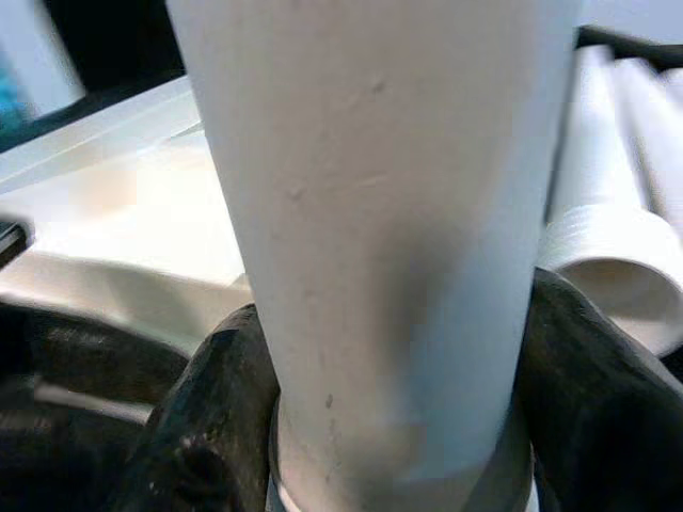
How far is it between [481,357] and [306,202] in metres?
0.03

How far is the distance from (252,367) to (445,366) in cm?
3.1

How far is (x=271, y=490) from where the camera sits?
0.07 metres

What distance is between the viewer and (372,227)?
4.8 centimetres

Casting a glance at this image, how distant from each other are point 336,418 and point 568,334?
35 millimetres

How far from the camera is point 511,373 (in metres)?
0.06

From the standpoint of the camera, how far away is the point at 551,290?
0.07 m

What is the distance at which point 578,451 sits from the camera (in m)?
0.06

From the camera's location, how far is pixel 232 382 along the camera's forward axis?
0.206 feet

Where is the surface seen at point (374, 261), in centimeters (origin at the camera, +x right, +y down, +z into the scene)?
(0.4, 0.1, 4.9)

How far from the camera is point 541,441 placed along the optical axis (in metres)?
0.06

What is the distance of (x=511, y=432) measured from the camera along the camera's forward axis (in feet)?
0.22

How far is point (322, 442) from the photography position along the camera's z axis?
0.06 m

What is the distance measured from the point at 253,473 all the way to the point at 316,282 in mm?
34

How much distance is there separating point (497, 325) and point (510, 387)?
1.5 centimetres

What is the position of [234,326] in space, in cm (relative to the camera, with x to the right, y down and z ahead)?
(-1.8, 1.3, 7.4)

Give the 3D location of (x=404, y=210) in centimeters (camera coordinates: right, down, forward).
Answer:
(0.7, -0.4, 4.7)
